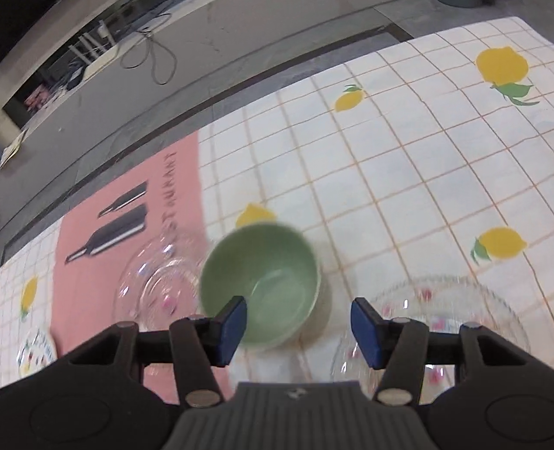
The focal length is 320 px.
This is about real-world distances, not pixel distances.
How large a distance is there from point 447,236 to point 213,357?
22.0 centimetres

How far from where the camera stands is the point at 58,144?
1.319 meters

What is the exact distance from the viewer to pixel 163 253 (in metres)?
0.345

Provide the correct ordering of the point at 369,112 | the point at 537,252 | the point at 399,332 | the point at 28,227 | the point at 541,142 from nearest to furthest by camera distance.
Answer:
the point at 399,332
the point at 537,252
the point at 541,142
the point at 369,112
the point at 28,227

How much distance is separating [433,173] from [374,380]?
187 mm

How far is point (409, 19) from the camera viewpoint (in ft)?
3.364

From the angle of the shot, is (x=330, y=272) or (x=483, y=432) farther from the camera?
(x=330, y=272)

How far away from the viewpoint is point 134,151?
123.1 cm

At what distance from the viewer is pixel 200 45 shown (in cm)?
116.2

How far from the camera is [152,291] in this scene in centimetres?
32.7

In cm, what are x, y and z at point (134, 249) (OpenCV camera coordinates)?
(-17.1, 2.9, 36.6)

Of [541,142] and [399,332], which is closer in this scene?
[399,332]

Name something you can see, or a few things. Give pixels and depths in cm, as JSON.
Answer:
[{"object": "round pale-green glazed bowl", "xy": [261, 284], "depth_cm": 27.0}]

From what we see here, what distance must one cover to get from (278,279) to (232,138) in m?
0.203

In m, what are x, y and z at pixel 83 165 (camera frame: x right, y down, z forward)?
(-0.949, -0.289, 1.383)

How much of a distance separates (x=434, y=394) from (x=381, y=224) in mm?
147

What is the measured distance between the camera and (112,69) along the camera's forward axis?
1118mm

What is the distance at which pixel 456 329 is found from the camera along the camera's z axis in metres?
0.207
